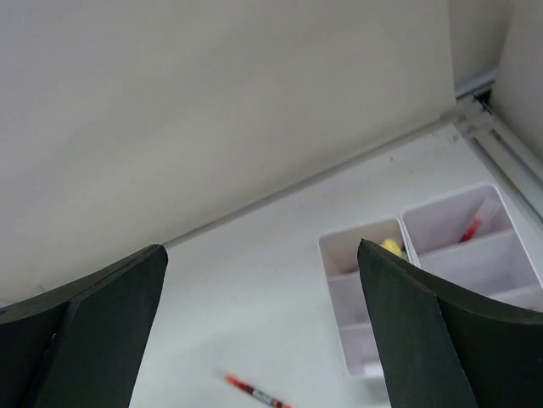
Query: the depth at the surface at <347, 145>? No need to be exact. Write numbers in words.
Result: Sixty centimetres.
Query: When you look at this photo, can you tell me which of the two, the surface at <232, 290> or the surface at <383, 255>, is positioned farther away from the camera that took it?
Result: The surface at <232, 290>.
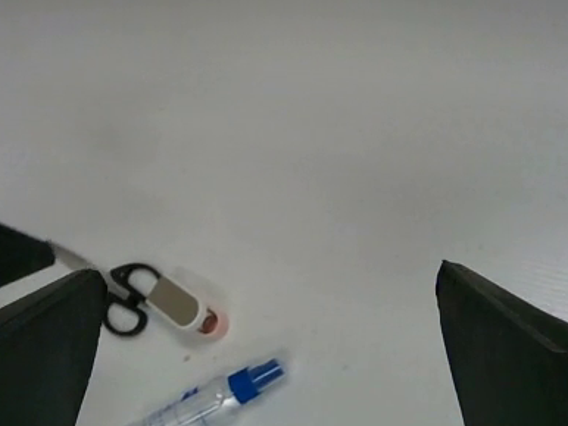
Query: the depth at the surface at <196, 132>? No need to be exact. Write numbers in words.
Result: Fifty-five centimetres.
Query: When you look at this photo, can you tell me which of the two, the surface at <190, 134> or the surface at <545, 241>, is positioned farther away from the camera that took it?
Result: The surface at <190, 134>.
